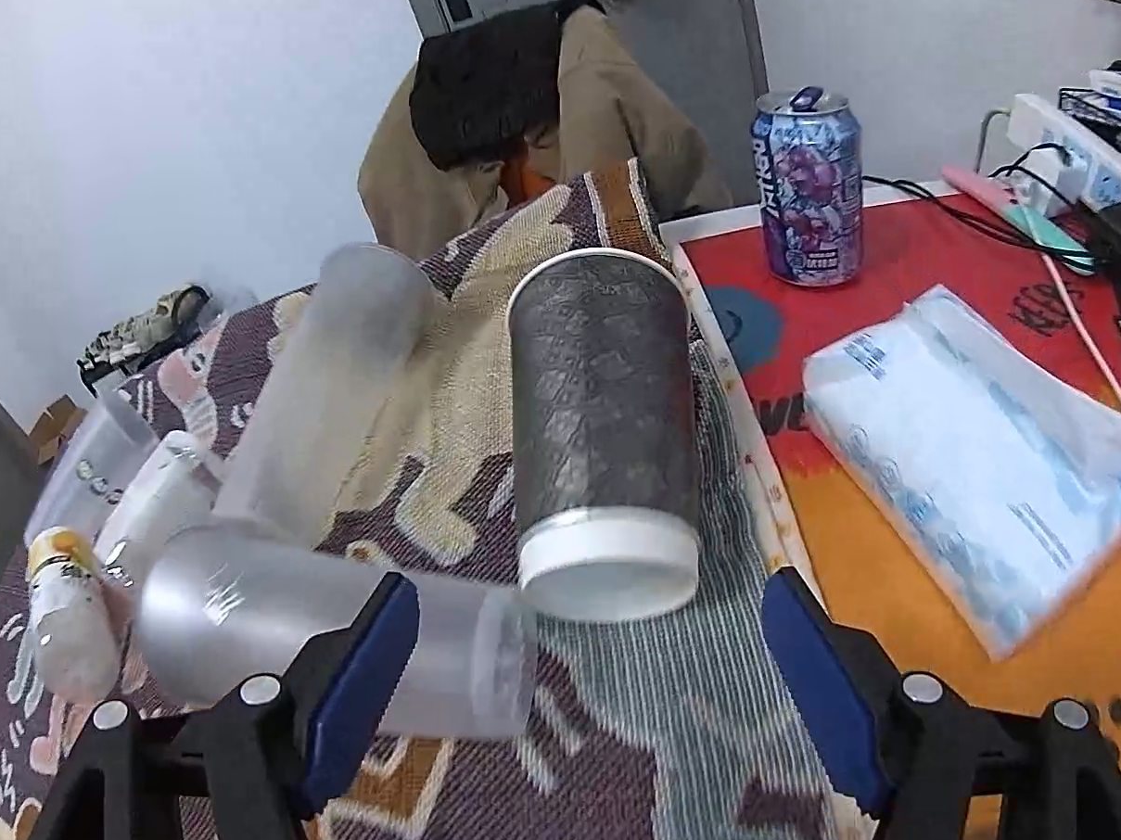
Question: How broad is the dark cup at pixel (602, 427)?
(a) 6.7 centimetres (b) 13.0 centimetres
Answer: a

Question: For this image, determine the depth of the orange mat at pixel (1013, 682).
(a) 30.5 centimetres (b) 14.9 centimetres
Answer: b

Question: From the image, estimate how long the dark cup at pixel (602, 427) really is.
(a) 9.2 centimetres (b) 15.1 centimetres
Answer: b

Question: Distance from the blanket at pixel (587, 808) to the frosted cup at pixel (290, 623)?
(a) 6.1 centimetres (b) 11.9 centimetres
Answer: b

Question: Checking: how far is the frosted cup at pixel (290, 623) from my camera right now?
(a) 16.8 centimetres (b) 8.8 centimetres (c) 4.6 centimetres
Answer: a

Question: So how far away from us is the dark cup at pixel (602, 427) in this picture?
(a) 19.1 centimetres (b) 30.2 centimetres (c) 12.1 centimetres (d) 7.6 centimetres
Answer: a

